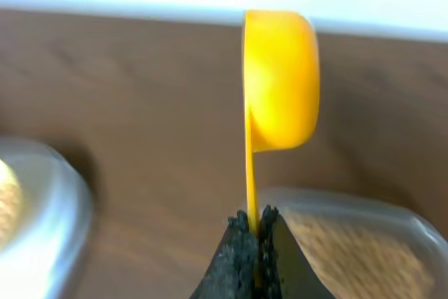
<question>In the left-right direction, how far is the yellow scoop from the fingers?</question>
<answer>1.2 centimetres right.</answer>
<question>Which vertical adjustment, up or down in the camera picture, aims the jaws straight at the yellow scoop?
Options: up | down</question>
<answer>up</answer>
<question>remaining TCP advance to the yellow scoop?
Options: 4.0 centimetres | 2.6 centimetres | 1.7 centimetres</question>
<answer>4.0 centimetres</answer>
